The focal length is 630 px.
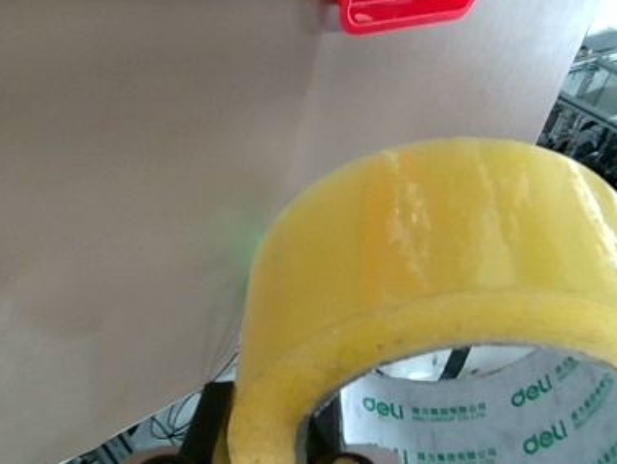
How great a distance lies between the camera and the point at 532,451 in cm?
17.7

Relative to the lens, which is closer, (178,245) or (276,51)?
(276,51)

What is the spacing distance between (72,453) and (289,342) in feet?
2.732

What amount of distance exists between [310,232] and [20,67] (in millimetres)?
437

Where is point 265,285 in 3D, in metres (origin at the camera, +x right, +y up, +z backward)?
(-0.010, -0.012, -0.142)

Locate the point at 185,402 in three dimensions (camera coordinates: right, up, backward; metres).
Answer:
(-0.197, -0.271, -1.037)

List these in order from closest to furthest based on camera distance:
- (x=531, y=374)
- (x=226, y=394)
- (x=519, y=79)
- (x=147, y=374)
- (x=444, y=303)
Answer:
(x=444, y=303), (x=226, y=394), (x=531, y=374), (x=147, y=374), (x=519, y=79)

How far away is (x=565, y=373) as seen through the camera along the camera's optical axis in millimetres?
178

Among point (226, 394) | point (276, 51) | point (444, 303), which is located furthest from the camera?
point (276, 51)

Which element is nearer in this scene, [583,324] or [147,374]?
[583,324]

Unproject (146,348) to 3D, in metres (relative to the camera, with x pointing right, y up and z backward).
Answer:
(-0.209, -0.149, -0.828)

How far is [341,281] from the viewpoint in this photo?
0.121 metres

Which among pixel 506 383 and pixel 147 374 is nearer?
pixel 506 383

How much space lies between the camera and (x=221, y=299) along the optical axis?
88.4 cm

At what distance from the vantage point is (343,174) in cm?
14.5

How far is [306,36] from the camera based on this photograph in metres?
0.691

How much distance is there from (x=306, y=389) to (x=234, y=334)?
84.8 centimetres

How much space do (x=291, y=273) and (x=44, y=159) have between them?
1.584 feet

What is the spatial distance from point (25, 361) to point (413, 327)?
668mm

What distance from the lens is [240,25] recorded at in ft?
2.023

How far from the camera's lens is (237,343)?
3.229 ft

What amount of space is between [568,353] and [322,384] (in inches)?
1.86

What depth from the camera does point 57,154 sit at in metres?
0.560
